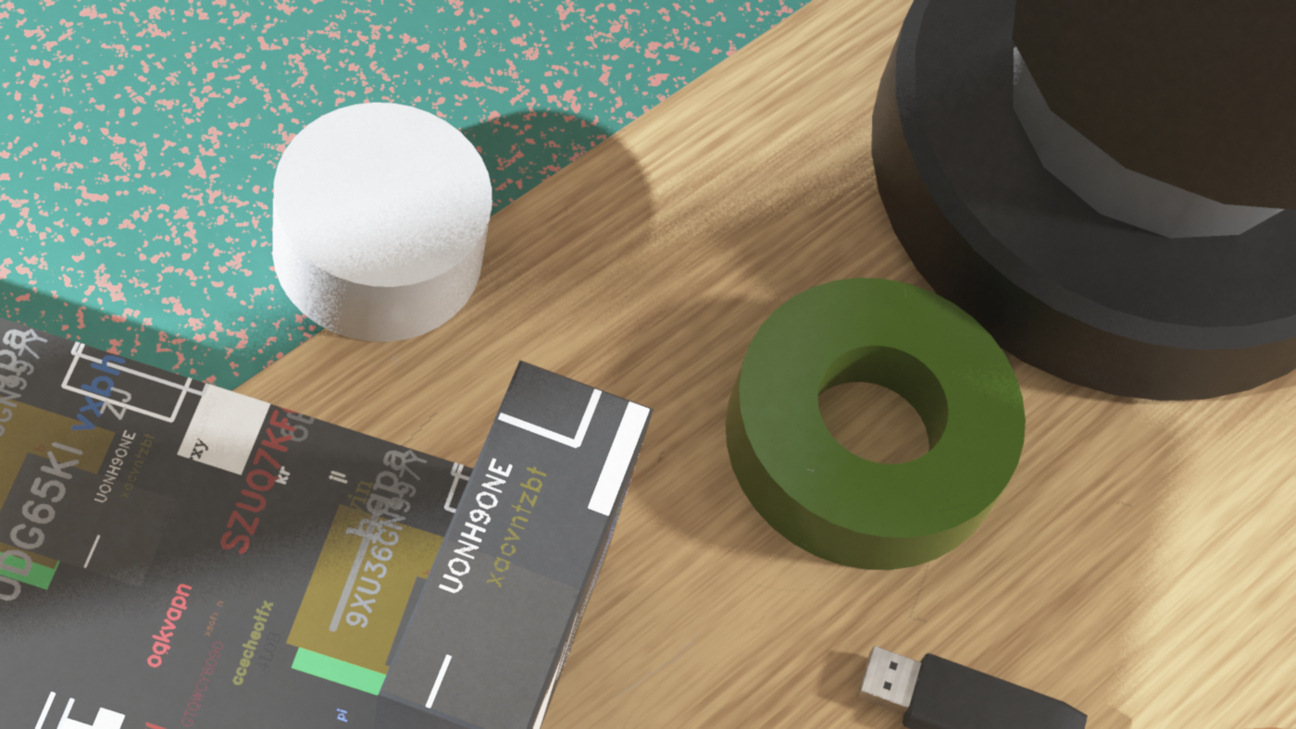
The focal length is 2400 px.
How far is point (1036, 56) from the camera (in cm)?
52.4
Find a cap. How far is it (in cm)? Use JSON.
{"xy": [380, 221], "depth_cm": 57.0}
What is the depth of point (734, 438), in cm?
57.8
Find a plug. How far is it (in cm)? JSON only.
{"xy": [958, 696], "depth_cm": 55.5}
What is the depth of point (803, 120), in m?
0.635
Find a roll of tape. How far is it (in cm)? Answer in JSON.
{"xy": [843, 485], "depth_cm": 56.4}
